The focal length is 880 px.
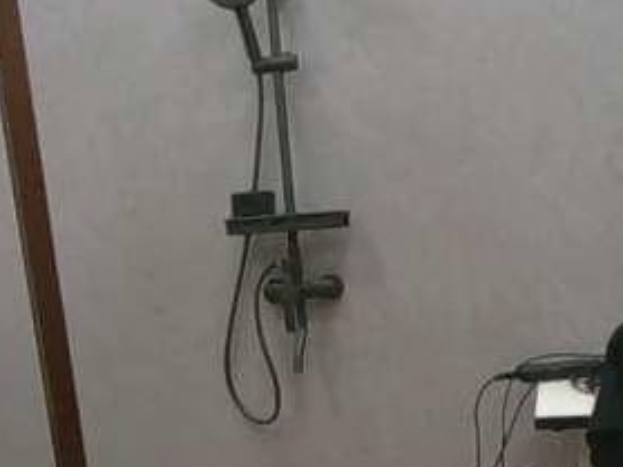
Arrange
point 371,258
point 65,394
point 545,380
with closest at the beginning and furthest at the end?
point 65,394
point 545,380
point 371,258

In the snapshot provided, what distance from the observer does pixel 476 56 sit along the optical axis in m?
2.025

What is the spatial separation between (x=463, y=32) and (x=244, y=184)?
2.092ft

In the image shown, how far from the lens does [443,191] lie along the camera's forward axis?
206.3 cm

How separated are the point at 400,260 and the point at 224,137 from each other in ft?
1.724

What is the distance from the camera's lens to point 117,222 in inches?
90.39

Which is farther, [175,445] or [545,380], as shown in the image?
[175,445]

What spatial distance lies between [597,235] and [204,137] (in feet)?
3.208

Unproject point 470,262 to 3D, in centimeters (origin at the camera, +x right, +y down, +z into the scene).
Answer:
(37.9, 7.0, 205.3)

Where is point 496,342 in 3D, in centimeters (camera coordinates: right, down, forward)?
(44.4, 26.2, 204.5)

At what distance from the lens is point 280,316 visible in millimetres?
2188

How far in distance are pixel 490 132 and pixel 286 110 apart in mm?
492

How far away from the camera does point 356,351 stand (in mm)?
2143

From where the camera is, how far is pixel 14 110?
1.307 meters

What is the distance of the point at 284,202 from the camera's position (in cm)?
212.3

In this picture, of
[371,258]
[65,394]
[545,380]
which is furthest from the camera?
[371,258]

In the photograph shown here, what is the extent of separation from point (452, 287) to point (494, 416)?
33.1 cm

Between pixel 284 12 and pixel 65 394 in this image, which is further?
pixel 284 12

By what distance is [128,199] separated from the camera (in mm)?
2284

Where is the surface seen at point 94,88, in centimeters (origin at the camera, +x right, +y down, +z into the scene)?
(-52.5, -35.4, 229.0)

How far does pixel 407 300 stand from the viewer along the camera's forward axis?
210.1cm

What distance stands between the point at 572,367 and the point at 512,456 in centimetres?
36.8

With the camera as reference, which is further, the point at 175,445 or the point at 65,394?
the point at 175,445
